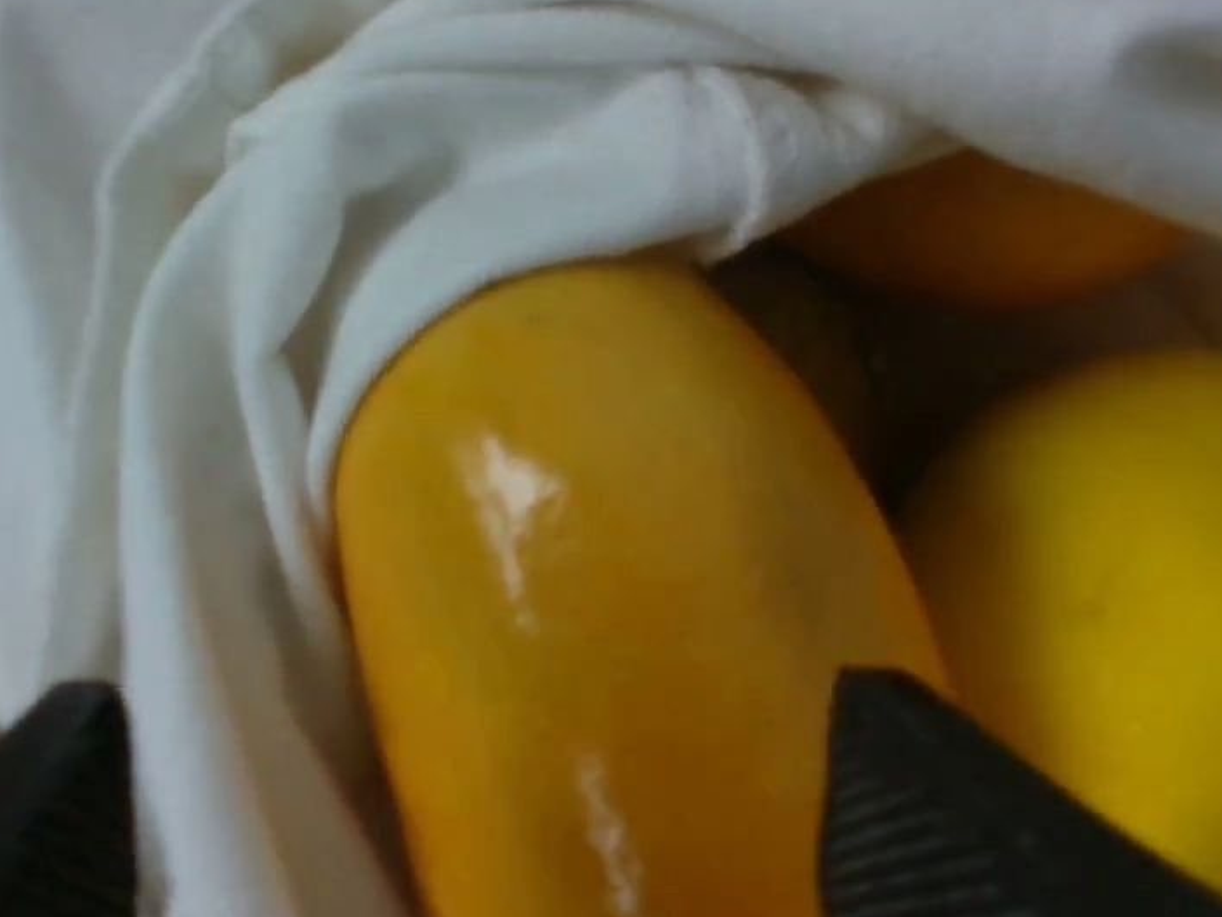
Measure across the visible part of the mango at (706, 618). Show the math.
Physical size: about 6.2 cm
Endpoints: (370, 702), (904, 569)
Size in the image = sqrt((904 - 370)^2 + (702 - 569)^2) = 550 px
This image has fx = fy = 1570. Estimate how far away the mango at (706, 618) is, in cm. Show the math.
Distance = focal length * physical size / size in the image = 1570 * 6.2 / 550 = 17.7 cm
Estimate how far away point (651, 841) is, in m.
0.163
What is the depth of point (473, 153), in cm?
18.2
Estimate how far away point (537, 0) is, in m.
0.186
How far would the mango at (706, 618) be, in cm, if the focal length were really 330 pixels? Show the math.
Distance = focal length * physical size / size in the image = 330 * 6.2 / 550 = 3.7 cm
